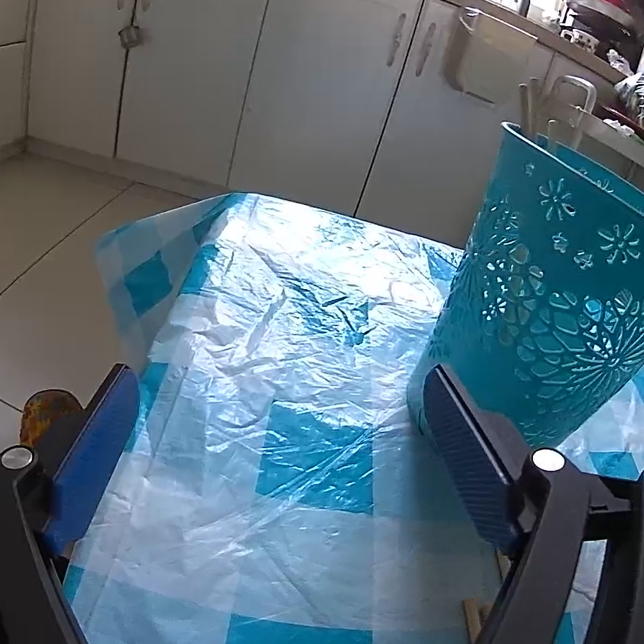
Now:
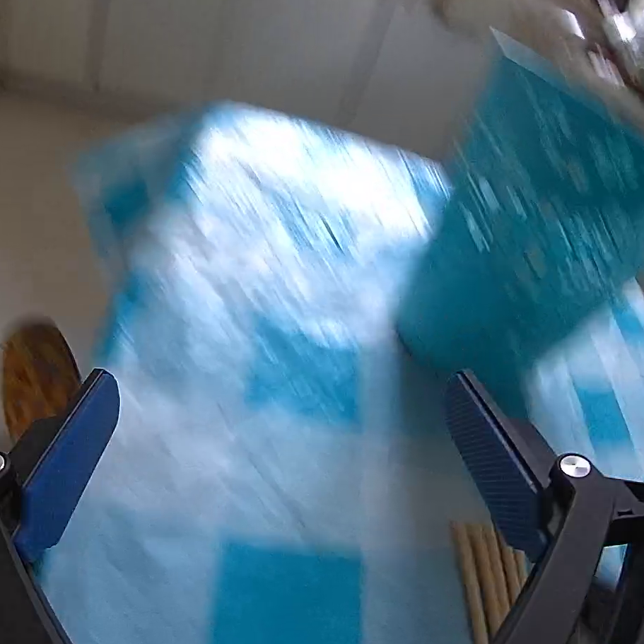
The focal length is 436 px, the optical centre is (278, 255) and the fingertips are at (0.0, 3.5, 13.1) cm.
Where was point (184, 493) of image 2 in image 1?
[195, 573]
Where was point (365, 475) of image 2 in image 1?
[377, 558]
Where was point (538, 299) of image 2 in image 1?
[545, 373]
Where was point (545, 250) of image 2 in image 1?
[549, 323]
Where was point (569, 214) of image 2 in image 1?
[573, 283]
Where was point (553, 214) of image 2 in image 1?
[557, 285]
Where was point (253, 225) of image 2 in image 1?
[268, 311]
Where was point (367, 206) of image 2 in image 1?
[383, 291]
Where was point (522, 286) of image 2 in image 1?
[530, 363]
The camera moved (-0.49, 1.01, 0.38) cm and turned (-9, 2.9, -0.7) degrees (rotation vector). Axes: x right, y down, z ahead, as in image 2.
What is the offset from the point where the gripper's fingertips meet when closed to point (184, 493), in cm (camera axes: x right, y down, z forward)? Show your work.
In image 1: (195, 573)
Lens distortion: too large to triangulate
Estimated depth: about 13.9 cm
Right of the camera: about -3.4 cm
Down from the camera: about 8.6 cm
Offset = (right, down, depth) - fingertips = (-3.4, 8.6, 13.9) - (0.0, 3.5, 13.1) = (-3.4, 5.1, 0.8) cm
If I closed now, would that point be between the fingertips? no
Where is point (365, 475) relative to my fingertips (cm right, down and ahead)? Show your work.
In image 1: (377, 558)
Lens distortion: too large to triangulate
Estimated depth: about 16.5 cm
Right of the camera: about 3.7 cm
Down from the camera: about 9.3 cm
Offset = (right, down, depth) - fingertips = (3.7, 9.3, 16.5) - (0.0, 3.5, 13.1) = (3.7, 5.8, 3.4) cm
If I closed now, would that point be between the fingertips? no
